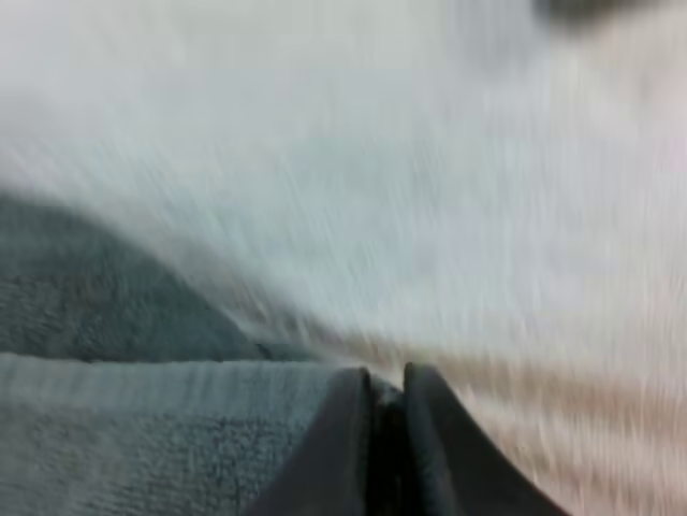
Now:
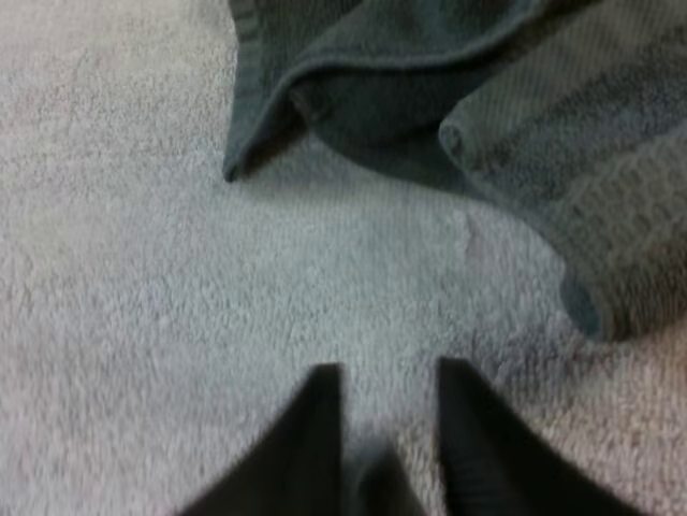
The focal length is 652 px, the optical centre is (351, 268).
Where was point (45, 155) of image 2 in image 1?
out of view
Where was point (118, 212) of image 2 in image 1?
out of view
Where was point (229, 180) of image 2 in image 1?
out of view
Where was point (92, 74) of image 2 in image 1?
out of view
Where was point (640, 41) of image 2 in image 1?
out of view
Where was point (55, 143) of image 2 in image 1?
out of view
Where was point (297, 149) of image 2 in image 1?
out of view
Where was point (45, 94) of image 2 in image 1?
out of view
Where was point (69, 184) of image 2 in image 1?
out of view
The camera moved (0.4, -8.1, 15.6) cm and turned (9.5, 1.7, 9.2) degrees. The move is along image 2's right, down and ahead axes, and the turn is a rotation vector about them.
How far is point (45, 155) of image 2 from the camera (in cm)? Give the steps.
Match in image 1: out of view, so can't triangulate
Depth by eye ≈ 26.5 cm
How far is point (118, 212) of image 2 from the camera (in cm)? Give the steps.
Match in image 1: out of view, so can't triangulate
Depth by eye ≈ 24.4 cm
